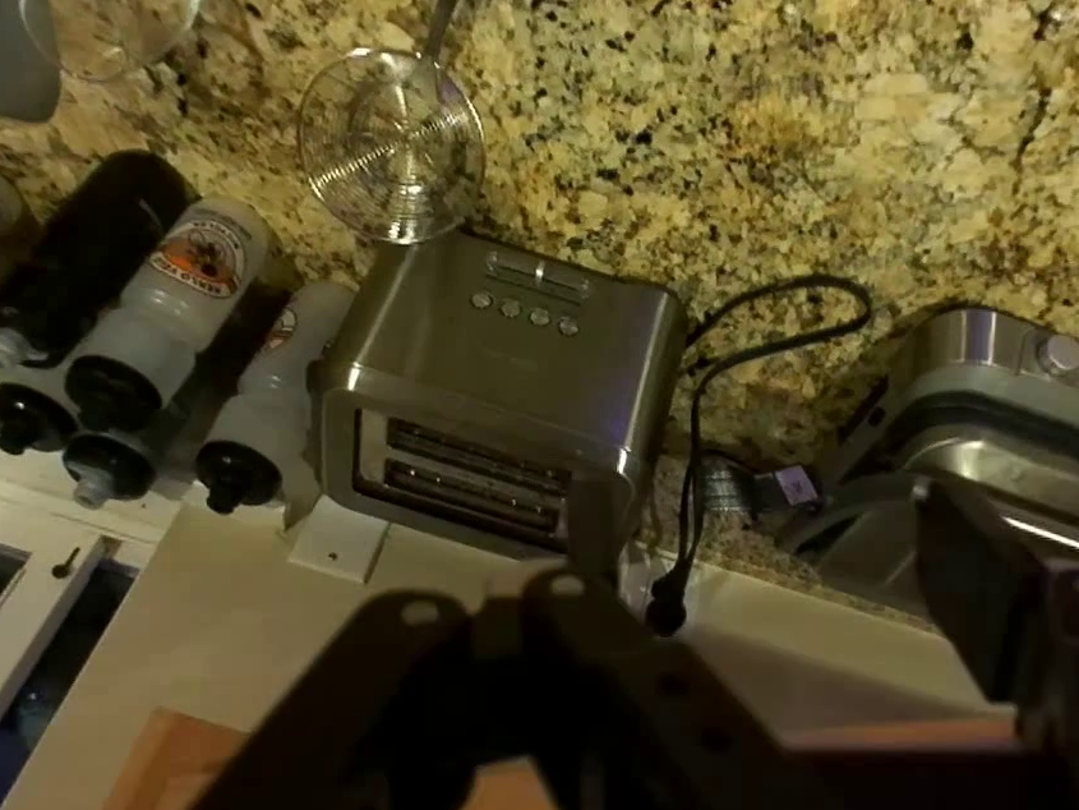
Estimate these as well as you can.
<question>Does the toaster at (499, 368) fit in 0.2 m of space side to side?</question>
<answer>No.</answer>
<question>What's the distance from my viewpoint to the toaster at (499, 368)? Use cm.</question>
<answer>Around 69.3 cm.</answer>
